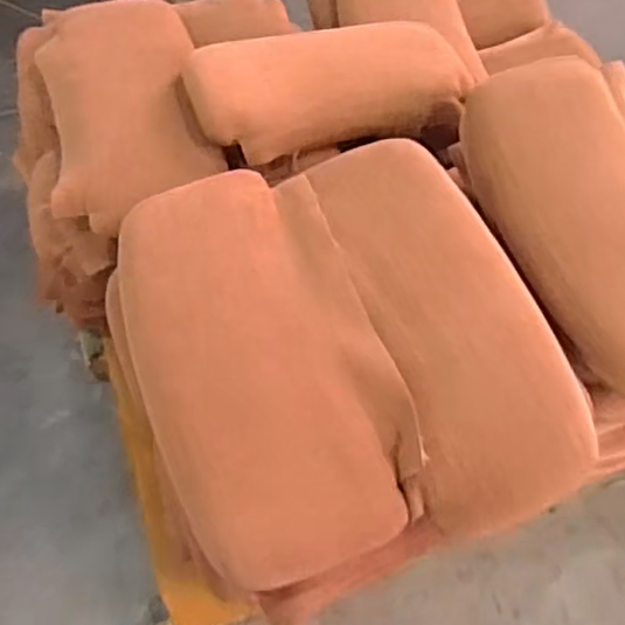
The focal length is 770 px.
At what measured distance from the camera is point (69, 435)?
4.849ft

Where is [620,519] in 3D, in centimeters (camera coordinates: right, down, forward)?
(52.4, 33.8, 139.9)

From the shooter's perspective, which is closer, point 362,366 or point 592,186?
point 362,366

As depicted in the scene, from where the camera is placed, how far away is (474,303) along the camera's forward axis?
87.0 centimetres

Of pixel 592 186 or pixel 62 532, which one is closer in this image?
pixel 592 186

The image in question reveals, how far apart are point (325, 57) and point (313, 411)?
0.590m

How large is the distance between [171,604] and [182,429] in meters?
0.555

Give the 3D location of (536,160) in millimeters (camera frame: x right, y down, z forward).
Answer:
(286, -195, 966)

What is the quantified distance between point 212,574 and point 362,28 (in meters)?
0.847

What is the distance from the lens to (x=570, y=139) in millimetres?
970

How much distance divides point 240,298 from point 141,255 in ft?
0.428

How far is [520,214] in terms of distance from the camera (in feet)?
3.113

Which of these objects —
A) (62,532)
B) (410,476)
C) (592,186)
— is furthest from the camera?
(62,532)

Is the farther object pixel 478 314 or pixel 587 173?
pixel 587 173

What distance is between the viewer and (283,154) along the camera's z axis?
3.610 feet

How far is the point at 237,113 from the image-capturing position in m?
1.075

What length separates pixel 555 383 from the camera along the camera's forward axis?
82.6 centimetres

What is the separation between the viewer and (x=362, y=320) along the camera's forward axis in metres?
0.876

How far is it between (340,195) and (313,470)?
1.061ft

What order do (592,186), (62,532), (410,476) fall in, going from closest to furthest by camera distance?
(410,476) < (592,186) < (62,532)

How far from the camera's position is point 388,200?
36.64 inches

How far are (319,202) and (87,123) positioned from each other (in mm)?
415

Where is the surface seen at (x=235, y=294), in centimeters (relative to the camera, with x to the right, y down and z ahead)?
(-8.7, -2.4, 88.6)
